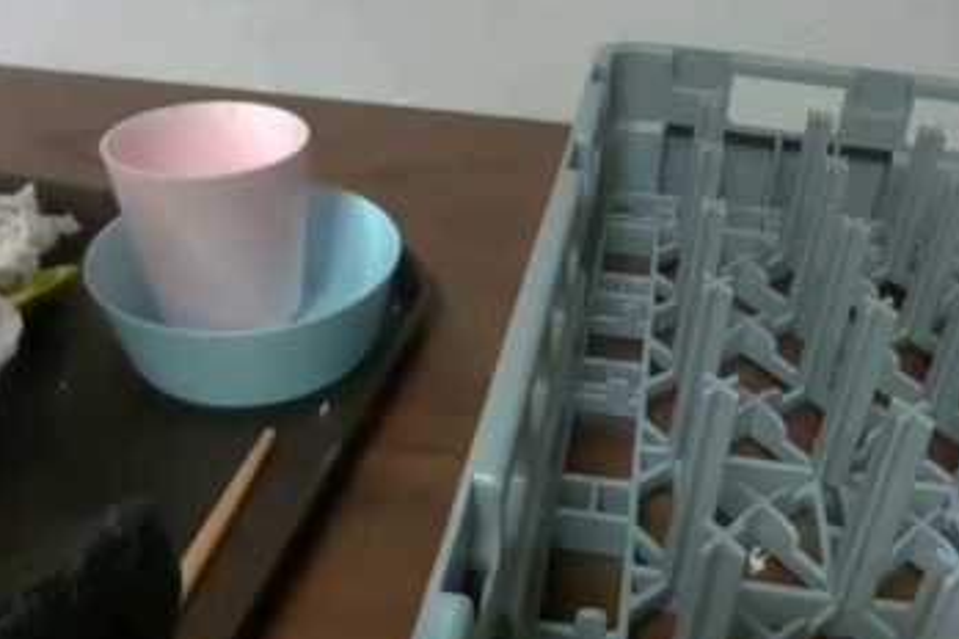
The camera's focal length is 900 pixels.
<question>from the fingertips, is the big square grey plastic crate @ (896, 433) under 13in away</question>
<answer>yes</answer>
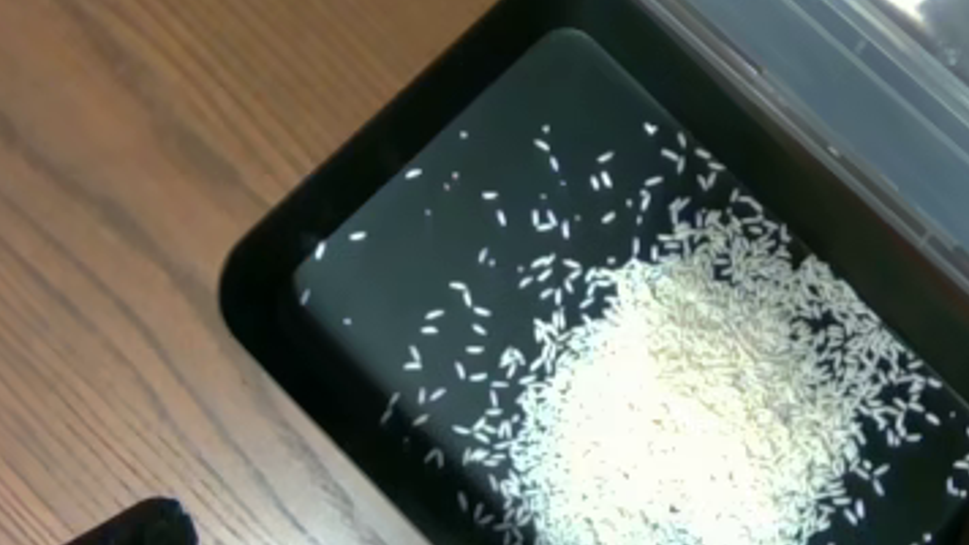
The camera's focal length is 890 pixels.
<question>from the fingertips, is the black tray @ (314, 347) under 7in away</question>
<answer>no</answer>
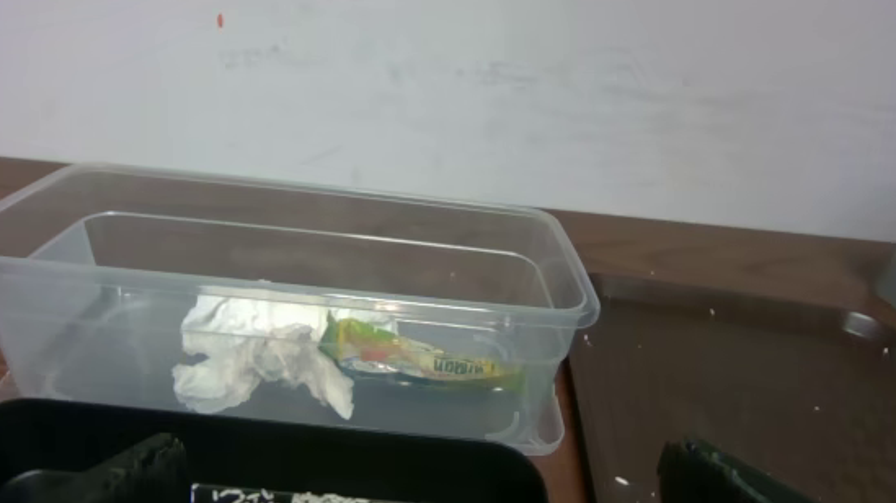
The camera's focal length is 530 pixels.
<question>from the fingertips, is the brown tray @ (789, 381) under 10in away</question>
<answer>no</answer>
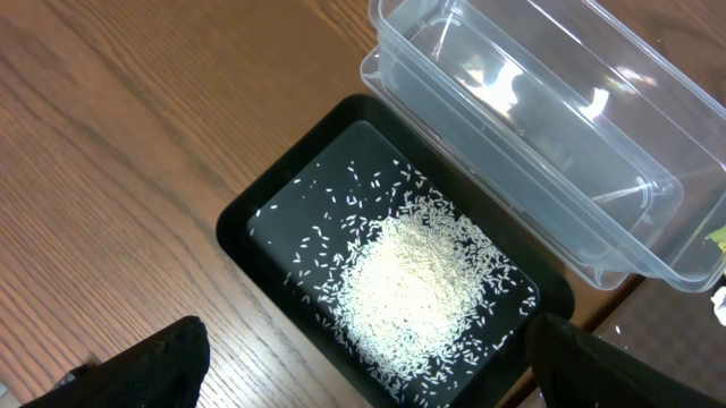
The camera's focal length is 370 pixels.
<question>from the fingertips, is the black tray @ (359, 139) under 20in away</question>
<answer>yes</answer>
